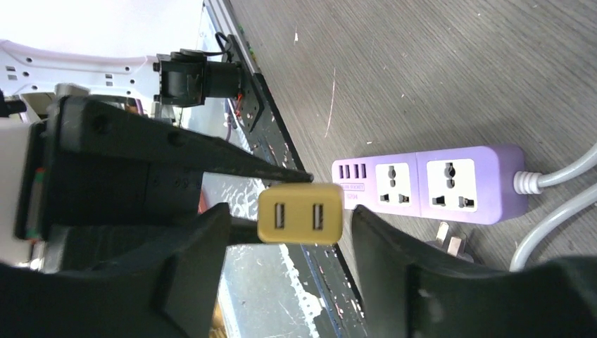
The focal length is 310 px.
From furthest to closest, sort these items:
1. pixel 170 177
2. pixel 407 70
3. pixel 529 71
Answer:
pixel 407 70 > pixel 529 71 > pixel 170 177

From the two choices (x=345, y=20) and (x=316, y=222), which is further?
(x=345, y=20)

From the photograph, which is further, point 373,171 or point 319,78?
point 319,78

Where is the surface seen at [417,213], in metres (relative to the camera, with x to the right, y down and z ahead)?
(0.091, 0.030, 0.225)

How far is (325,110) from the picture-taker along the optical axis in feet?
1.174

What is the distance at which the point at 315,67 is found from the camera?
36.9 centimetres

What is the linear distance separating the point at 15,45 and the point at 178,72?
19.1 centimetres

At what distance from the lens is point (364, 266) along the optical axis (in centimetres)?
11.1

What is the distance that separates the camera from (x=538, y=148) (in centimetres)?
18.2

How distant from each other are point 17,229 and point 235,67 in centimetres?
45.7

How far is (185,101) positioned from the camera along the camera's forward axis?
0.483 m

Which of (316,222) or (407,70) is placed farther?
(407,70)

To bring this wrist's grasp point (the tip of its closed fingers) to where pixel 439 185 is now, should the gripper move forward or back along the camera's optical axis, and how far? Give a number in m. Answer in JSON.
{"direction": "forward", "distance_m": 0.058}

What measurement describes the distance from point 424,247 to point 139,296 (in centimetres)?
7.6

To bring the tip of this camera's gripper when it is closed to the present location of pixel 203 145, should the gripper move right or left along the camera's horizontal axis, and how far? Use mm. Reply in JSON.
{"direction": "left", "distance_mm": 42}

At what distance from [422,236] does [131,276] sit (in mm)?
242

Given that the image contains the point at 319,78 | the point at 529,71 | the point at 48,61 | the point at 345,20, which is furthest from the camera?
the point at 48,61

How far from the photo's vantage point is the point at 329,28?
0.338 meters

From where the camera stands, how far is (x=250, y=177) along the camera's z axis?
0.537 feet

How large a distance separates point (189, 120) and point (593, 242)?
0.941 meters

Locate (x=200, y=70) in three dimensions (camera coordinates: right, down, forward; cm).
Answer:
(-15.0, -16.2, 48.3)

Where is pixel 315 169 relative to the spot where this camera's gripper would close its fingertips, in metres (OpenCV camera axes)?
(0.029, -0.022, 0.236)

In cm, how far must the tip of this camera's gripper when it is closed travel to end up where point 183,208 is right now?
6.3

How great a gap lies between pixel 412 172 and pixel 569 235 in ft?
0.311

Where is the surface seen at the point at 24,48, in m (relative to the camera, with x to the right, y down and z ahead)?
(-0.340, -0.157, 0.380)

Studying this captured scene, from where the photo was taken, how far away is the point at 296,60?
0.403 m

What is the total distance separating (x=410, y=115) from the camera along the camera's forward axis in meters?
0.258
